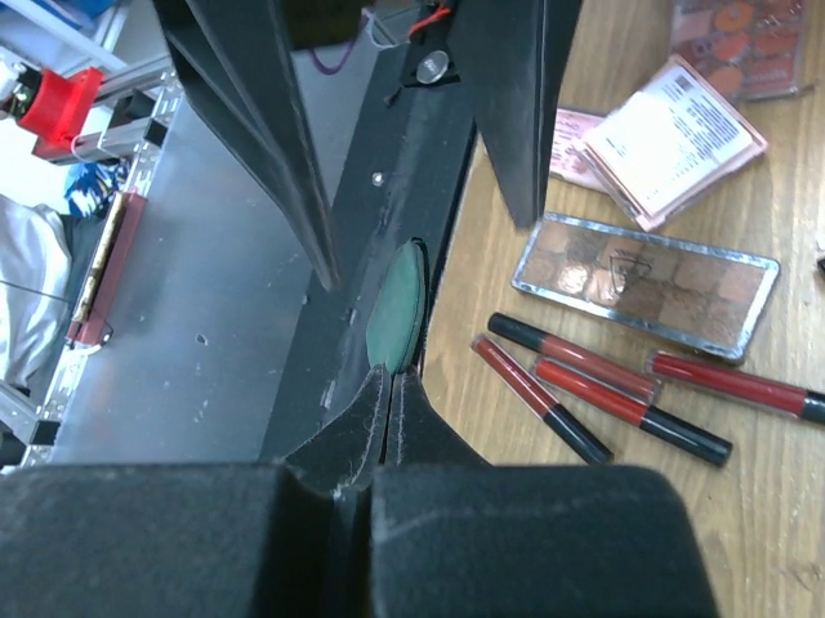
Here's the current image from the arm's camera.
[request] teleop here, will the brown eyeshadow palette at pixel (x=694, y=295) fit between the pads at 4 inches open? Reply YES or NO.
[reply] YES
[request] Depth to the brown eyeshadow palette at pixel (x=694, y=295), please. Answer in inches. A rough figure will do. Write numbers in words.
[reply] ten inches
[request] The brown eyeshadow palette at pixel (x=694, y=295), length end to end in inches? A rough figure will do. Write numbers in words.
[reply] five inches
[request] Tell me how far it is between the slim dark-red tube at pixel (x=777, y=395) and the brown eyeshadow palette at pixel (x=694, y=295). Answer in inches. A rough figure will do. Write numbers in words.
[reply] two inches
